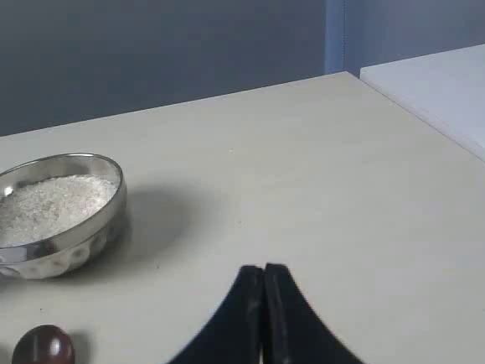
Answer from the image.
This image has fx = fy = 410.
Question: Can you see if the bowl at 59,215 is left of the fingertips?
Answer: Yes.

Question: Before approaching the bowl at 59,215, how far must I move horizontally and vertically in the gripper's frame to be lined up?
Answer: Left: 19.3 centimetres, then down: 9.3 centimetres.

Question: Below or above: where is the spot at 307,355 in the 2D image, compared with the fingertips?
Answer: Below.

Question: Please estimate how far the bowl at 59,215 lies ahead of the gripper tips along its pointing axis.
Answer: Approximately 25.9 centimetres.

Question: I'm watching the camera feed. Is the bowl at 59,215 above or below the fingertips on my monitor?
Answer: Above.

